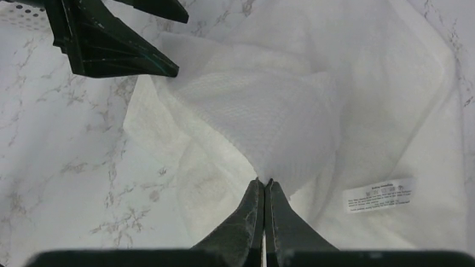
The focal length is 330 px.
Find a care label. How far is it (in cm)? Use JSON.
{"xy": [389, 194], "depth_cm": 34.6}
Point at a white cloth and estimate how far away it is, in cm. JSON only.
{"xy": [304, 56], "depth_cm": 38.5}
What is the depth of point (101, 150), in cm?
42.6
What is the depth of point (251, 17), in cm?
41.3
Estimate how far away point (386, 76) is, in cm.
36.8
